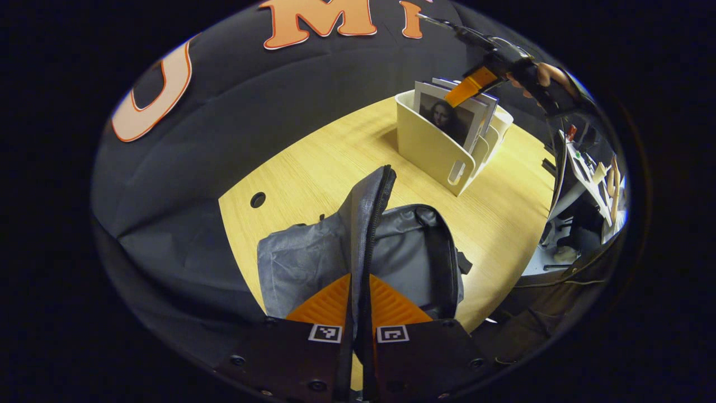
How far does the camera sit from the grey schoolbag near 358,252? Don't use digits.
Thirteen centimetres.
Can you measure the white bookshelf near 442,145 to the wooden table near 313,162? Don't use digits.
Thirty-five centimetres.
Guess how far the surface at 398,122 is from the lens. Don't use digits.
Thirty-nine centimetres.
Judging by depth only, is the wooden table near 313,162 nearer to the viewer than the white bookshelf near 442,145?
No.
Depth of the surface at 248,159 from the viewer? Don't use digits.
Forty-seven centimetres.
What distance separates the surface at 376,148 from the camera? Don't use digits.
Fifty-one centimetres.
